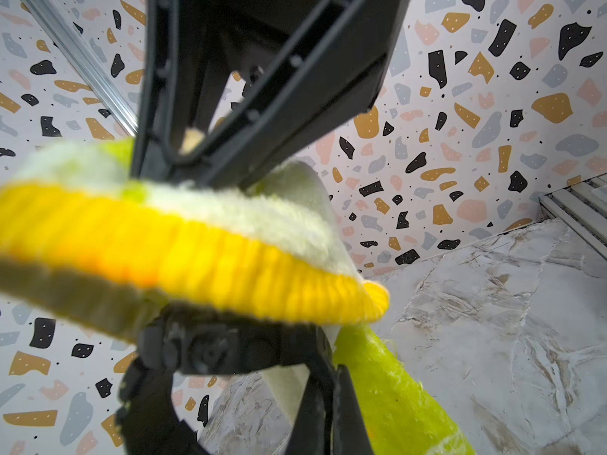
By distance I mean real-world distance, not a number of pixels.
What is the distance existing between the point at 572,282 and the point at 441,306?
175 mm

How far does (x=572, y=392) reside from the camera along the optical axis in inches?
9.46

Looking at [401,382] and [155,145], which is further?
[401,382]

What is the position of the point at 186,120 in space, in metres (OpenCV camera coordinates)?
(-0.032, -0.028, 0.074)

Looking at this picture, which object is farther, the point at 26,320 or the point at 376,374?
the point at 26,320

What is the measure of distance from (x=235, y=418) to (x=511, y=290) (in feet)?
1.761

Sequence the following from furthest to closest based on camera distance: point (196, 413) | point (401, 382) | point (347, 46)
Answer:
point (196, 413) > point (401, 382) > point (347, 46)

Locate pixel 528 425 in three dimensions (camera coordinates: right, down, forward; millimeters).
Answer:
(235, 193, 241)

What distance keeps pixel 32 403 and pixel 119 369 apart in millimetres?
110

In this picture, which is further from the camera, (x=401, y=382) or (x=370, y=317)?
(x=401, y=382)

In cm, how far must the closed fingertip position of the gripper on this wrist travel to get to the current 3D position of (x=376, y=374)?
4.0

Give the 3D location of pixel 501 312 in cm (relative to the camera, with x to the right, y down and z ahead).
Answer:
(29.1, 11.6, 34.9)

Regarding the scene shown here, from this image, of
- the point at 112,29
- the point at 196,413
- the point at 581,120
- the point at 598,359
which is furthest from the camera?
the point at 112,29

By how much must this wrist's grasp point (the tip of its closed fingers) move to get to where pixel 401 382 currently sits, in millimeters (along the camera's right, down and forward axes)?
(39, 15, 22)

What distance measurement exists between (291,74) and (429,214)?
0.584 meters

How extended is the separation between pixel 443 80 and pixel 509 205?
279mm

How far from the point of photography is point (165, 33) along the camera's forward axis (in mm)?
69

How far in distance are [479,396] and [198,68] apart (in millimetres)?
397

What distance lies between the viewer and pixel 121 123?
651mm

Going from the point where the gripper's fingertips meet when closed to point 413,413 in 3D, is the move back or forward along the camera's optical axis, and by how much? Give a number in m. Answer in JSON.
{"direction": "forward", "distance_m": 0.018}

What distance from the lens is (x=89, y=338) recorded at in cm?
47.2

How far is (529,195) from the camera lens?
19.22 inches

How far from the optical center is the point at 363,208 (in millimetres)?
610

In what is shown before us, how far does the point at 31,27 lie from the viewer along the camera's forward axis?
583 mm

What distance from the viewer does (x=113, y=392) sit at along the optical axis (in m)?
0.469

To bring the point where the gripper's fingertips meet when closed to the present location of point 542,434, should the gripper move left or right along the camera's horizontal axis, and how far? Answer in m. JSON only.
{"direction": "right", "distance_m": 0.233}

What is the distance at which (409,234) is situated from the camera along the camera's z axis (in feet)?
1.976
